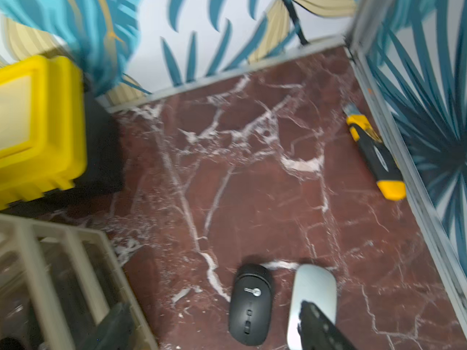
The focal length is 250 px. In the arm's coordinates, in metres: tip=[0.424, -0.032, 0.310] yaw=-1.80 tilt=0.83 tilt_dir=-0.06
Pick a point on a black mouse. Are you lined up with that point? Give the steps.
Black mouse: pixel (252, 294)
Spot straight below the gripper: (247, 283)
Error right in the picture ≈ 0.006 m
Error up in the picture ≈ -0.013 m
Picture right, in the arm's axes = (cos(yaw), sin(yaw)) = (cos(-1.80), sin(-1.80)) = (-0.227, -0.974)
Picture up, in the arm's axes = (-sin(yaw), cos(yaw)) = (0.974, -0.227)
Move = error right × picture right + error up × picture up = 0.006 × (-0.227, -0.974) + (-0.013) × (0.974, -0.227) = (-0.014, -0.003) m
Target = tip + move = (0.424, -0.032) + (-0.014, -0.003) = (0.410, -0.035) m
Distance to move = √((-0.014)² + (-0.003)²) = 0.014 m
Lined up (within 0.02 m)? 0.014 < 0.02, so yes
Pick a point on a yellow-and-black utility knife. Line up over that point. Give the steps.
Yellow-and-black utility knife: pixel (373, 148)
Spot straight below the gripper: (247, 283)
Error right in the picture ≈ 0.194 m
Error up in the picture ≈ 0.179 m
Picture right, in the arm's axes = (cos(yaw), sin(yaw)) = (cos(-1.80), sin(-1.80)) = (-0.227, -0.974)
Picture up, in the arm's axes = (-sin(yaw), cos(yaw)) = (0.974, -0.227)
Move = error right × picture right + error up × picture up = 0.194 × (-0.227, -0.974) + 0.179 × (0.974, -0.227) = (0.130, -0.230) m
Target = tip + move = (0.424, -0.032) + (0.130, -0.230) = (0.554, -0.262) m
Distance to move = √(0.130² + (-0.230)²) = 0.264 m
Lined up to begin with (within 0.02 m)? 0.264 ≥ 0.02, so no
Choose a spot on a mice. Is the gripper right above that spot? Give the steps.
Mice: pixel (315, 281)
Spot straight below the gripper: (247, 283)
Error right in the picture ≈ 0.092 m
Error up in the picture ≈ 0.005 m
Picture right, in the arm's axes = (cos(yaw), sin(yaw)) = (cos(-1.80), sin(-1.80)) = (-0.227, -0.974)
Picture up, in the arm's axes = (-sin(yaw), cos(yaw)) = (0.974, -0.227)
Move = error right × picture right + error up × picture up = 0.092 × (-0.227, -0.974) + 0.005 × (0.974, -0.227) = (-0.016, -0.091) m
Target = tip + move = (0.424, -0.032) + (-0.016, -0.091) = (0.408, -0.123) m
Distance to move = √((-0.016)² + (-0.091)²) = 0.092 m
Lined up (within 0.02 m)? 0.092 ≥ 0.02, so no
